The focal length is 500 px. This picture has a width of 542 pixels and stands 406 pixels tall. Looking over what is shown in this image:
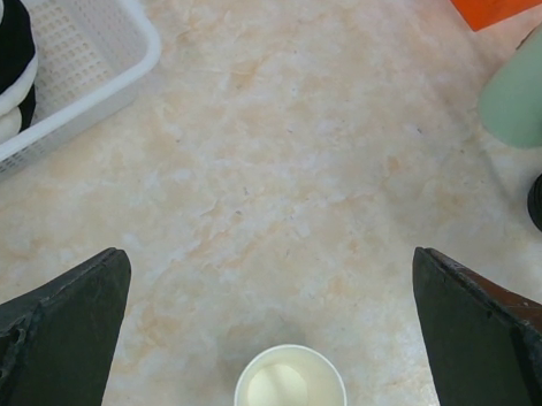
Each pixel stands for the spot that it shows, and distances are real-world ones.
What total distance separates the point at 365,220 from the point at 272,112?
0.168m

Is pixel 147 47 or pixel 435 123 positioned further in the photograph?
pixel 435 123

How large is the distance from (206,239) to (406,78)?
321 millimetres

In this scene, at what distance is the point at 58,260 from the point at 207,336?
0.573 feet

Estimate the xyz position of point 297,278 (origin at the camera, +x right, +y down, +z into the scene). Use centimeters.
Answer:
(2.8, 8.0, 53.0)

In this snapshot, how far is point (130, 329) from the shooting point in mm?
500

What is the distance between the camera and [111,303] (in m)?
0.132

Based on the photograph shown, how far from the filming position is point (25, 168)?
543 millimetres

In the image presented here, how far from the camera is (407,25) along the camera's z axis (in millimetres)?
648

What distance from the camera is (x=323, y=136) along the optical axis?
0.587 meters

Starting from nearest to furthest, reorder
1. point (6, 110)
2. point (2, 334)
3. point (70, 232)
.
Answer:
point (2, 334) < point (6, 110) < point (70, 232)

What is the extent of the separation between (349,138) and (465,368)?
49.4cm

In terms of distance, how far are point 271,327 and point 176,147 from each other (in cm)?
22.5

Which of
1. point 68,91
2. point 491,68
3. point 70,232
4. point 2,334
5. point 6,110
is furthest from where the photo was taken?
point 491,68

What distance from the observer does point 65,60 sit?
1.920 ft

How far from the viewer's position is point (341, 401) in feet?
1.372

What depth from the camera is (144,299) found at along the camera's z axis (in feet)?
1.674

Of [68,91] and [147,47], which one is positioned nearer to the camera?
[147,47]

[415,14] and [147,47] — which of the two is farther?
[415,14]

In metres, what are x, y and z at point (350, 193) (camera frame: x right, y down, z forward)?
(0.090, -0.011, 0.567)

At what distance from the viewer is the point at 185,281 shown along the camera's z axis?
0.520 meters

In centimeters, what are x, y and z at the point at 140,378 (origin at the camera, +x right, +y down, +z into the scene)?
(-12.7, 17.2, 48.6)

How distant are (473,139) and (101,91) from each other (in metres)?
0.428
